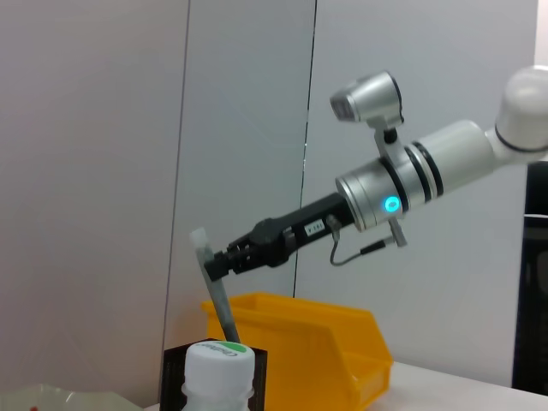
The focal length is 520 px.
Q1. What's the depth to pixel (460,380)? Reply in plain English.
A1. Its depth is about 83.6 centimetres.

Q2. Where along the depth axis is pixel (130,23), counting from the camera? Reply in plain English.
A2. I'd estimate 60.8 centimetres.

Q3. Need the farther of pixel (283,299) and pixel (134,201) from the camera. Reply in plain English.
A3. Pixel (283,299), by depth.

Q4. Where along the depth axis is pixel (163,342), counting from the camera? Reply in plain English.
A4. Pixel (163,342) sits about 69.0 centimetres away.

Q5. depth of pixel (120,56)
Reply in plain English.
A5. The camera is 59.8 centimetres from pixel (120,56).

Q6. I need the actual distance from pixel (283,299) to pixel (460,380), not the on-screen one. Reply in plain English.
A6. My estimate is 32.6 centimetres.

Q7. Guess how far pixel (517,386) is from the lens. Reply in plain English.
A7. I'd estimate 177.5 centimetres.

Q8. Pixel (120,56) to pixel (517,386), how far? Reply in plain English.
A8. Close to 173.4 centimetres.

